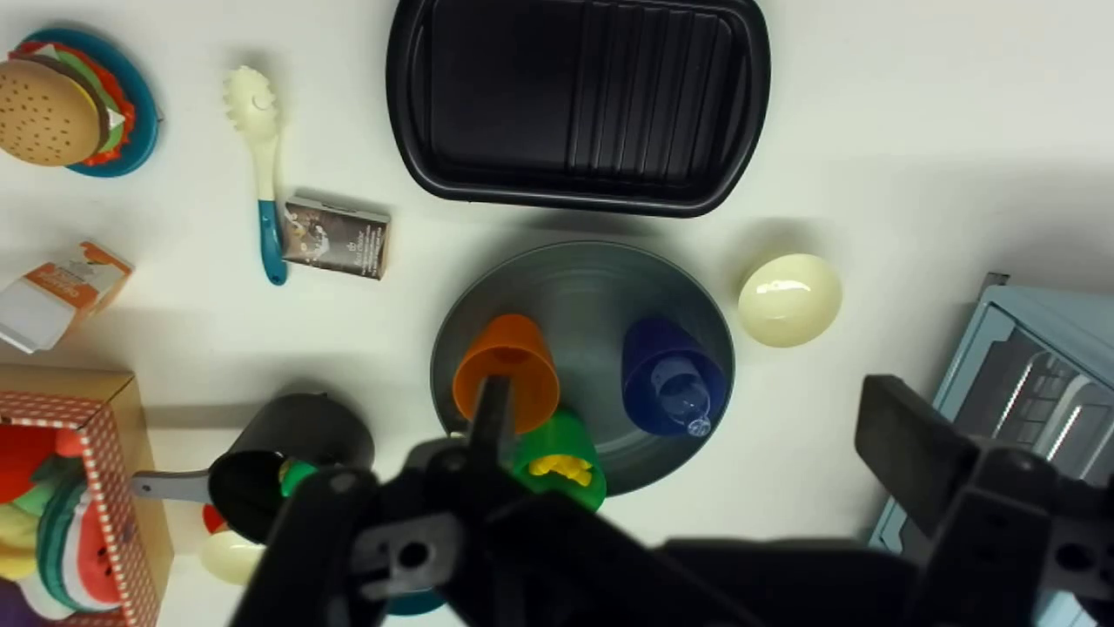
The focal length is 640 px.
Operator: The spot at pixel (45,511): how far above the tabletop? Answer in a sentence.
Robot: Relative to the tabletop, the height of the spot at pixel (45,511) is 96 mm.
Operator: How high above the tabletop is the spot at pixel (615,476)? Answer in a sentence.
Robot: Relative to the tabletop, the height of the spot at pixel (615,476) is 25 mm.
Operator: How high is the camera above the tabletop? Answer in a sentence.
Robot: The camera is 471 mm above the tabletop.
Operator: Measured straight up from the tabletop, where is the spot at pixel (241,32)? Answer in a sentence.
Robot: Relative to the tabletop, the height of the spot at pixel (241,32) is 0 mm.
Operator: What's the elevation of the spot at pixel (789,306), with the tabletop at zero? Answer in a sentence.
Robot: Relative to the tabletop, the height of the spot at pixel (789,306) is 21 mm.
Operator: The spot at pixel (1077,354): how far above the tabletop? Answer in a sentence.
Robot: Relative to the tabletop, the height of the spot at pixel (1077,354) is 138 mm.
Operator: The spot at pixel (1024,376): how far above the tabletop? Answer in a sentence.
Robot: Relative to the tabletop, the height of the spot at pixel (1024,376) is 85 mm.
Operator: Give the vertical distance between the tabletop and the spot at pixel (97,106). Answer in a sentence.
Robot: Relative to the tabletop, the height of the spot at pixel (97,106) is 43 mm.
